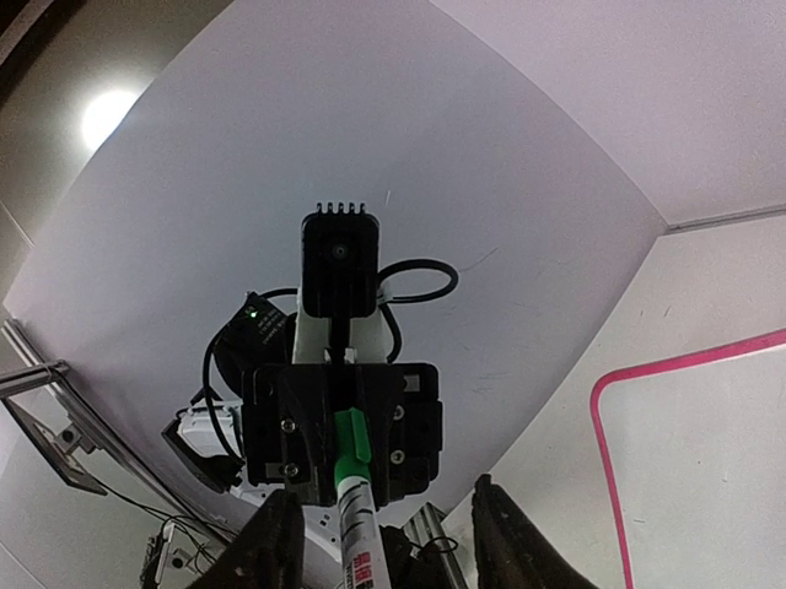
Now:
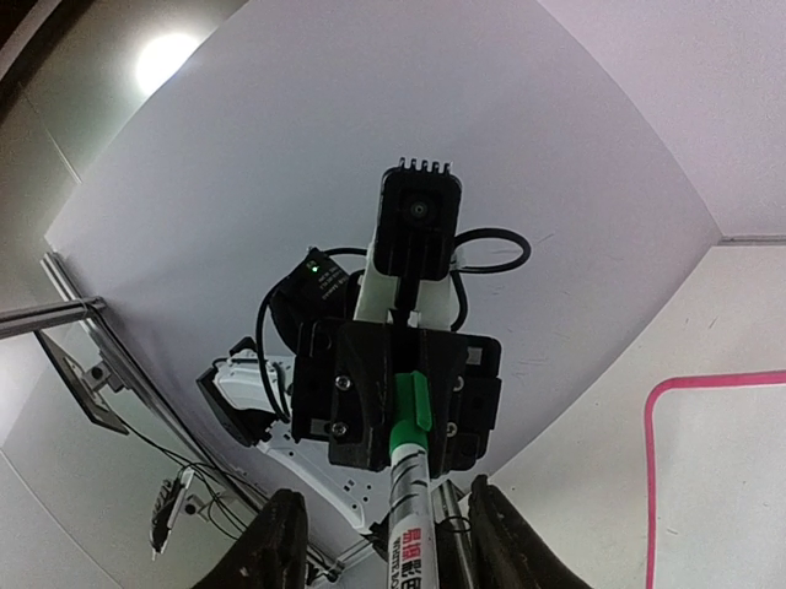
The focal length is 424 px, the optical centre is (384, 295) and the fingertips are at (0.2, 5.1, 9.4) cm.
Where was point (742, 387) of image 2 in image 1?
[682, 369]
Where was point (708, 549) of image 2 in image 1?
[676, 532]
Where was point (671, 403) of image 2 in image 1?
[614, 396]
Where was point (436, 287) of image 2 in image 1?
[367, 323]
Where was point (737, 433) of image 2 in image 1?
[683, 415]
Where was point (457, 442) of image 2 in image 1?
[407, 467]
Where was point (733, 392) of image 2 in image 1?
[674, 375]
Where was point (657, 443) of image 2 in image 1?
[608, 437]
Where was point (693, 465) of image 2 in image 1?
[646, 453]
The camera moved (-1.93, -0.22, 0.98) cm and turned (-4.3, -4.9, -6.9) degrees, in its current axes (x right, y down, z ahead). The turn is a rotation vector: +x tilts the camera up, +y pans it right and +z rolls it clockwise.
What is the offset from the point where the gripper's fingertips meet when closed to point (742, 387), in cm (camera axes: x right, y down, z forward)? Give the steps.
Same point in image 1: (682, 369)
Lens distortion: too large to triangulate
Depth ~ 15.2 cm
Right of the camera ~ 17.5 cm
Down from the camera ~ 4.5 cm
Offset = (right, down, depth) - fingertips = (17.5, 4.5, 15.2) - (0.2, 5.1, 9.4) = (17.3, -0.6, 5.8) cm
Between the fingers? no
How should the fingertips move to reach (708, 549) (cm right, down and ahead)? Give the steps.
Same point in image 1: (676, 532)
Lens distortion: too large to triangulate
Depth ~ 16.1 cm
Right of the camera ~ 18.4 cm
Down from the camera ~ 14.5 cm
Offset = (right, down, depth) - fingertips = (18.4, 14.5, 16.1) - (0.2, 5.1, 9.4) = (18.2, 9.4, 6.7) cm
Between the fingers? no
